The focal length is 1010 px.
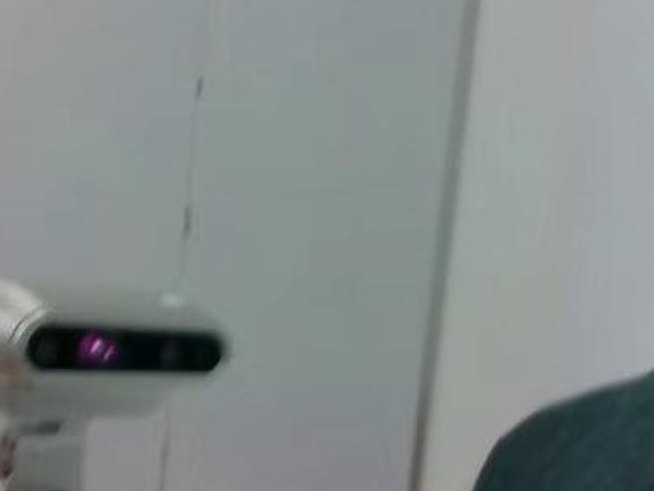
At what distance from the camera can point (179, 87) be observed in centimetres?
113.9

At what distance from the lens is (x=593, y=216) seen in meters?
0.851

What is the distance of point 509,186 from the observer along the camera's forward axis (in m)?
1.025

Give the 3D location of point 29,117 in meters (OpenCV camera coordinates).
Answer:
(-0.338, -0.145, 1.151)

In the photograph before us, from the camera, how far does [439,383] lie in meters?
1.172

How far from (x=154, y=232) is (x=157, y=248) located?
0.018m

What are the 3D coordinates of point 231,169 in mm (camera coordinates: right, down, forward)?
(-110, -87, 1155)

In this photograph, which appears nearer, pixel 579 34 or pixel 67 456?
pixel 67 456

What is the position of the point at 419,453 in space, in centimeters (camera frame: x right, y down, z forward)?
(11.1, 25.0, 121.5)

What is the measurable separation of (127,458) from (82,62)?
1.545ft

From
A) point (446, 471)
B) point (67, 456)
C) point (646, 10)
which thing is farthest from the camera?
point (446, 471)

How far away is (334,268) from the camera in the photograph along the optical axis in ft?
3.861

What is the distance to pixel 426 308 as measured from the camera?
118.8 cm

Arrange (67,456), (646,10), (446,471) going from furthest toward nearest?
(446,471)
(646,10)
(67,456)

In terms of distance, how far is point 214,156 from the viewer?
45.41 inches

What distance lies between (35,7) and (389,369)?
57.7 centimetres

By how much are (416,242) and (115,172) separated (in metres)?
0.355

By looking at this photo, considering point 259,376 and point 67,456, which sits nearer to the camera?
point 67,456

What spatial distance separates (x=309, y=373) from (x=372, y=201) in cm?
21.9

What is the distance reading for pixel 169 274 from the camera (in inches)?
46.35

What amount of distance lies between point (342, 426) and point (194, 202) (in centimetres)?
32.1

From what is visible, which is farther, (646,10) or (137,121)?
(137,121)

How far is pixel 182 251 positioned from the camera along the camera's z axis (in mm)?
1179
